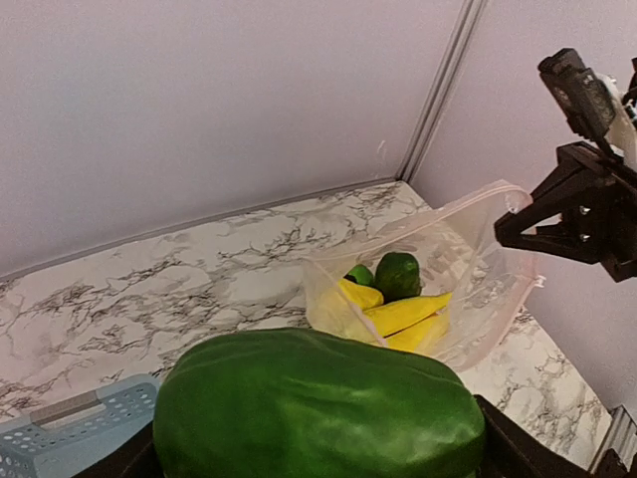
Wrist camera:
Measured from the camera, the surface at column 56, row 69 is 270mm away.
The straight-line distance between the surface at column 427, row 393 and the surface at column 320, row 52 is 506mm.
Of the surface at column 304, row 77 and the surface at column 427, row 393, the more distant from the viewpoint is the surface at column 304, row 77.
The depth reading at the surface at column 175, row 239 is 501mm.
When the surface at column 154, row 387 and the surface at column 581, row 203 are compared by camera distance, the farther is the surface at column 154, row 387.
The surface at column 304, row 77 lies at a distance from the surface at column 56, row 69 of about 354mm.
